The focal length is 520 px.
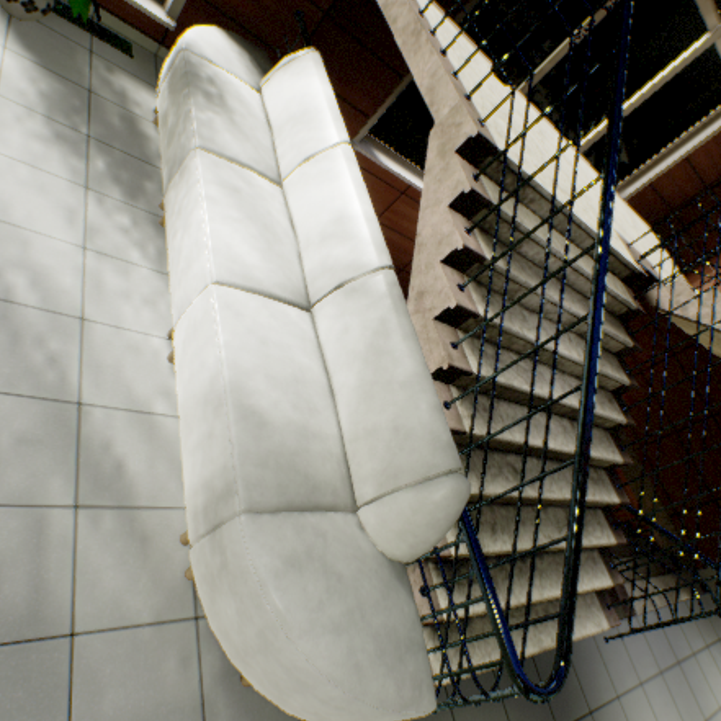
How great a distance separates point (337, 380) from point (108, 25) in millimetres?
3721

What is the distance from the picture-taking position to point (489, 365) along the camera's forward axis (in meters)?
3.17

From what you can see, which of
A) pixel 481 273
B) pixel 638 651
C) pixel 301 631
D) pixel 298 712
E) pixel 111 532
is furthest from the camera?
pixel 638 651

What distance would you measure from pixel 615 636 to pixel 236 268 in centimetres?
427

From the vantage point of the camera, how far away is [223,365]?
7.82 feet

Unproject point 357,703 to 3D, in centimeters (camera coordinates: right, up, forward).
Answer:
(-1, -131, 195)

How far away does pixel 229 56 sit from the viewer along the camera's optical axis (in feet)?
13.2

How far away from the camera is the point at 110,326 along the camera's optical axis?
9.20 feet

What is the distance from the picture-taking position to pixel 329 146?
342 centimetres

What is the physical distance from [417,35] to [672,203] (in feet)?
19.7

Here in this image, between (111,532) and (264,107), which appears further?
(264,107)

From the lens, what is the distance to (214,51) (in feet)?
12.9

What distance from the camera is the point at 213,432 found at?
2277mm

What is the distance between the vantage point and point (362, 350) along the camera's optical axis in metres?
2.66

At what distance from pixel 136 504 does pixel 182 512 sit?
0.72 ft

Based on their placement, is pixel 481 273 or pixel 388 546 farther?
pixel 481 273

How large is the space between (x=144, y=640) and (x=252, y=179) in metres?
2.59

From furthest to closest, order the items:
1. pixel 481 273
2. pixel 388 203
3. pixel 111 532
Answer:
pixel 388 203, pixel 481 273, pixel 111 532

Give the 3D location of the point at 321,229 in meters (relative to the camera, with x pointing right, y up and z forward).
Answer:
(-0.23, 0.77, 3.13)

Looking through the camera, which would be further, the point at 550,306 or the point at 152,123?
the point at 152,123

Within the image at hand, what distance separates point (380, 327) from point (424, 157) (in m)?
4.34

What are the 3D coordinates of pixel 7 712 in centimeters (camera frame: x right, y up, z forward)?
(-118, -117, 172)

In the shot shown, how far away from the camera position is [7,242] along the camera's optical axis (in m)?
2.67
